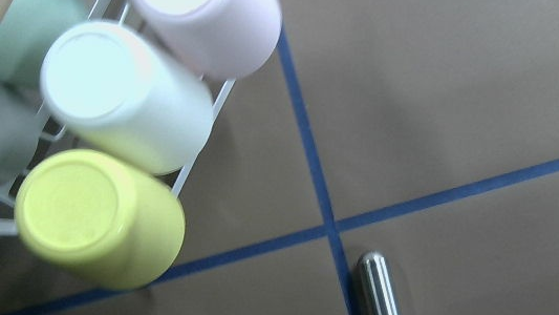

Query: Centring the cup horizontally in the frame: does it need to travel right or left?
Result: Right.
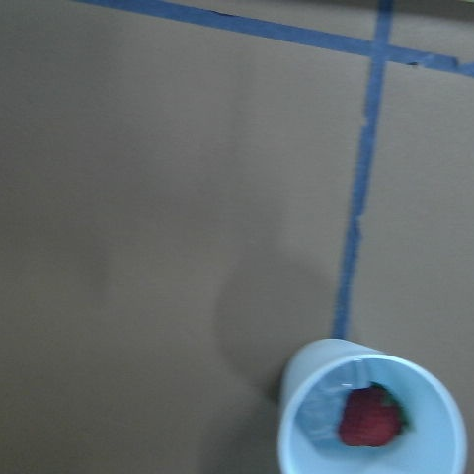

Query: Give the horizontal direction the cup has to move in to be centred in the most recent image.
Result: Left.
